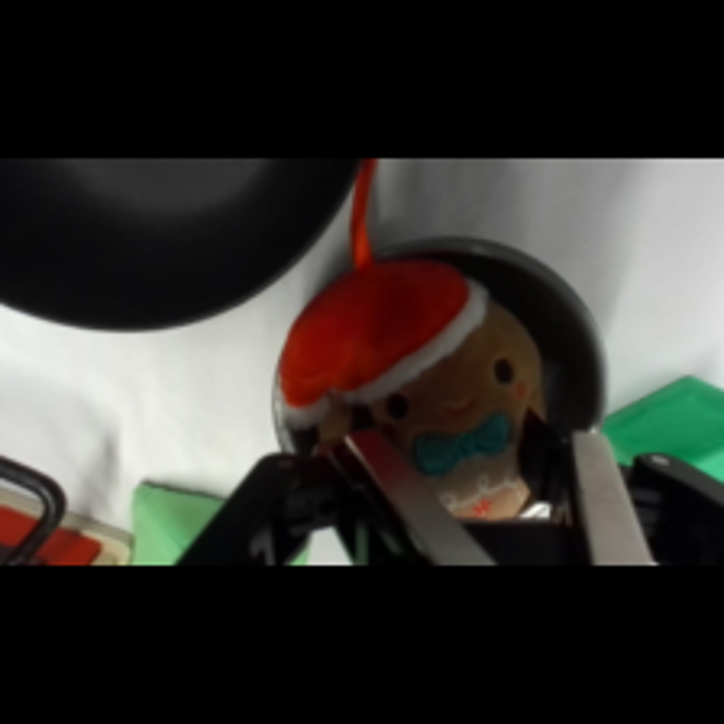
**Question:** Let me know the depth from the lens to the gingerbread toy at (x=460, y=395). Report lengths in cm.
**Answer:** 12.0 centimetres.

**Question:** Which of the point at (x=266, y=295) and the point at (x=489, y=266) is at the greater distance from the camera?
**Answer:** The point at (x=266, y=295).

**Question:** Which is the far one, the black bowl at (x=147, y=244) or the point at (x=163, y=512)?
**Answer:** The point at (x=163, y=512).

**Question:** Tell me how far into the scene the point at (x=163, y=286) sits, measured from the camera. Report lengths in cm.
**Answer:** 15.3 centimetres.

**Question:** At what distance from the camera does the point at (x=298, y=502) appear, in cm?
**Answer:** 10.1 centimetres.

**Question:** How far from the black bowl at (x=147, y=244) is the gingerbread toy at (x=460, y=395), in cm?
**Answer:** 14.9 centimetres.

